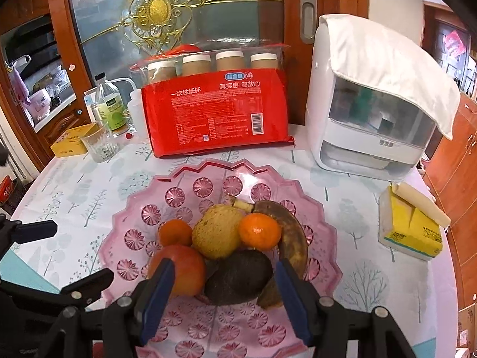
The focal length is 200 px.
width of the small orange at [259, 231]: 5 cm
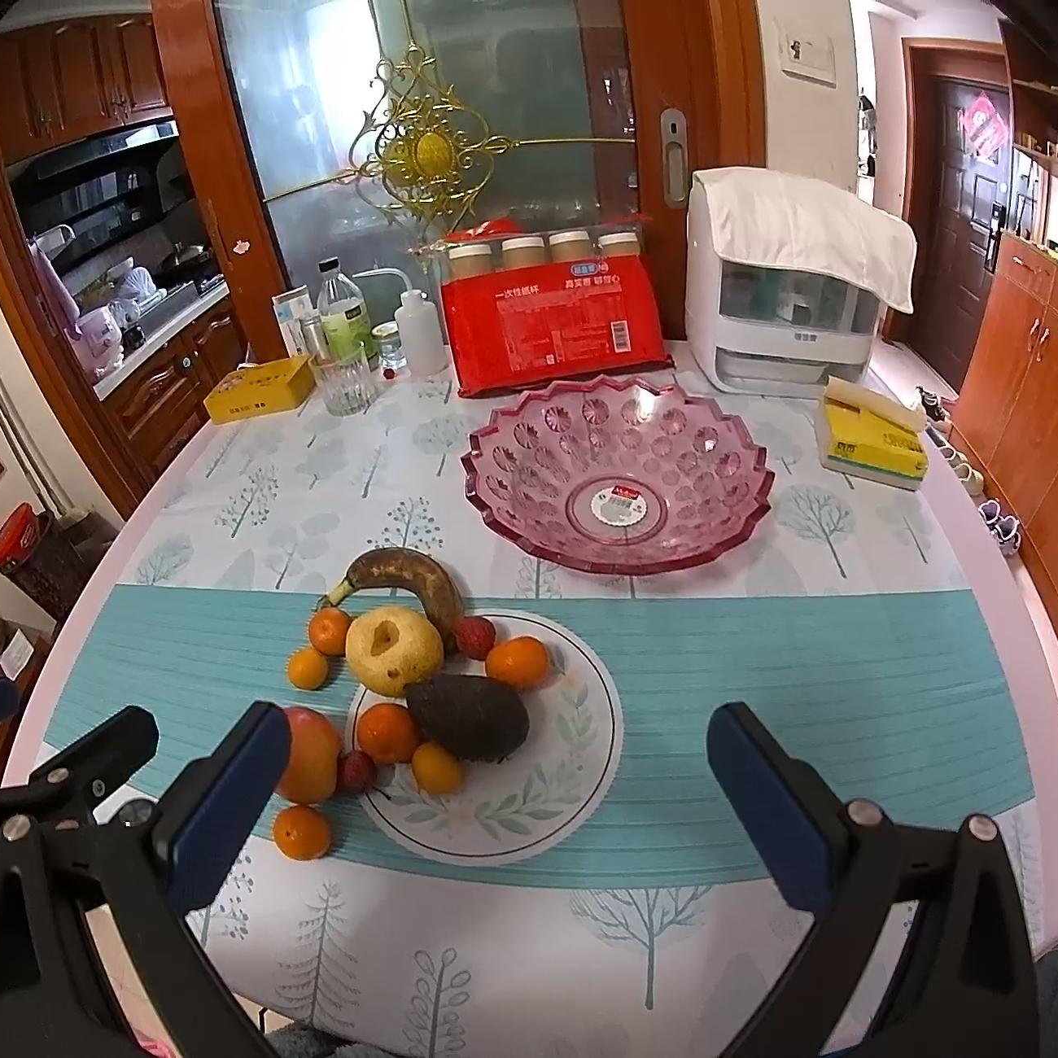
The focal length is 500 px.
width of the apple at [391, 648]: 7 cm
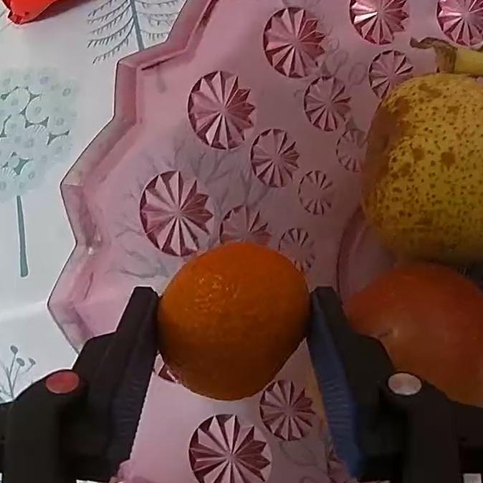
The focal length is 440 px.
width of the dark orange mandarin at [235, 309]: 4 cm
